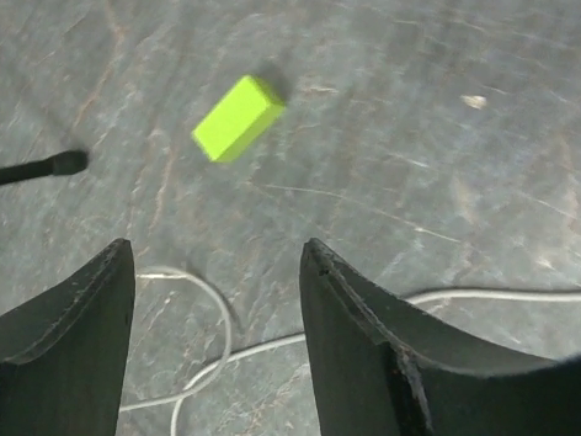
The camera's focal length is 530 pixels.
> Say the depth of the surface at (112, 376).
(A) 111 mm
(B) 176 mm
A
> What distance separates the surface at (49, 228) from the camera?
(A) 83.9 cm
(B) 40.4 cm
B
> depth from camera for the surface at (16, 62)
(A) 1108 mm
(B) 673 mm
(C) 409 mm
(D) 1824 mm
C
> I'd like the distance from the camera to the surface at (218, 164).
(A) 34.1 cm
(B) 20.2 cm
A
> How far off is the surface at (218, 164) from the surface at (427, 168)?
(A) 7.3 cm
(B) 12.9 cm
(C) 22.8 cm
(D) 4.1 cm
B
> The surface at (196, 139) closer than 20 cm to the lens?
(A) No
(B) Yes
A
